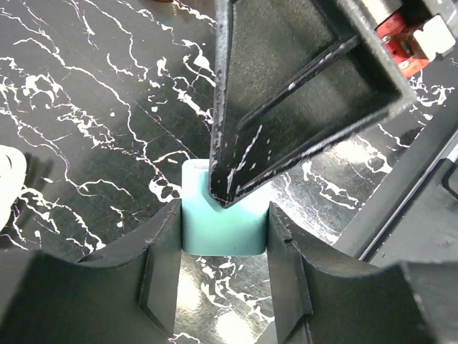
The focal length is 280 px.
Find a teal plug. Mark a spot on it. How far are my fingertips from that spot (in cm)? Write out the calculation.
Where the fingertips would meet: at (226, 211), depth: about 14.9 cm
Teal plug: at (215, 231), depth: about 12.8 cm
Forward = object depth - fingertip depth = 12.8 - 14.9 = -2.1 cm
Right of the fingertips: about -0.5 cm
Down from the fingertips: about 0.7 cm
Distance = sqrt(forward^2 + right^2 + down^2) = sqrt((-2.1)^2 + (-0.5)^2 + 0.7^2) = 2.3 cm
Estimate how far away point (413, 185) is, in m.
0.327
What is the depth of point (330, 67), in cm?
8.4
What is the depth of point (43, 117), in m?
0.319
